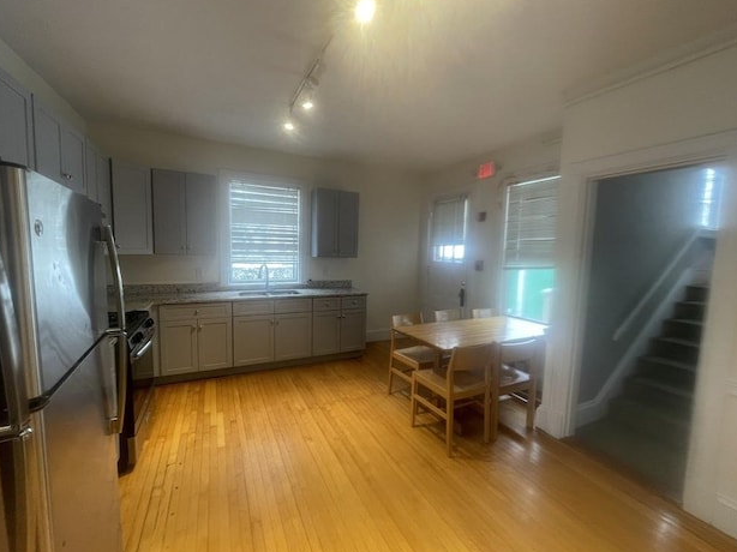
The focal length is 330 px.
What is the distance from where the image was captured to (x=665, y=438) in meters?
2.70

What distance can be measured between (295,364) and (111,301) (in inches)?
89.7

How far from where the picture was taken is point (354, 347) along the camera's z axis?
4.29 metres

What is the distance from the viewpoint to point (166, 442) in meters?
2.43

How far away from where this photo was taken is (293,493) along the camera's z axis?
77.4 inches

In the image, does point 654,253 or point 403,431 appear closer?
point 403,431

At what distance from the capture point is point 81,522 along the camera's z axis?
103 cm

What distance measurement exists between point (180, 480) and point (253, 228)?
9.52ft

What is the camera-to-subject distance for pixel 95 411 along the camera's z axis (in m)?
1.18

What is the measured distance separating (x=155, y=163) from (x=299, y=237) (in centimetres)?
180

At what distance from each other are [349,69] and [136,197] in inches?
101

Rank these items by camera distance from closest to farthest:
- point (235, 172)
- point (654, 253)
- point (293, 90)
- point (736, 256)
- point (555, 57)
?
1. point (736, 256)
2. point (555, 57)
3. point (293, 90)
4. point (654, 253)
5. point (235, 172)

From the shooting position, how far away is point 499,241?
388cm

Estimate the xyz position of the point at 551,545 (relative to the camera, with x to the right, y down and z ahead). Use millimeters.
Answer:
(939, 1383, 1655)

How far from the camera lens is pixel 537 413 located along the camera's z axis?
2.75m

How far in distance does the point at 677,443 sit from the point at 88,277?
13.2 feet

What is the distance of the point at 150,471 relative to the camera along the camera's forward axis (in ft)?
6.99

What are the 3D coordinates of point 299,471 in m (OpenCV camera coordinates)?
(-0.46, 1.30, 2.16)

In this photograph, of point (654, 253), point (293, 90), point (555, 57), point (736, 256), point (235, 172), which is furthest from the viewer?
point (235, 172)

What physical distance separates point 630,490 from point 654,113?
7.82ft

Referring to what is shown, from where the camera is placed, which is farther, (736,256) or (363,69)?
(363,69)

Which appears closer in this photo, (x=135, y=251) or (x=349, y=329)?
(x=135, y=251)

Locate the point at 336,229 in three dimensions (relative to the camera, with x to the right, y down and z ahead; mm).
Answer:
(-434, -628, 4446)
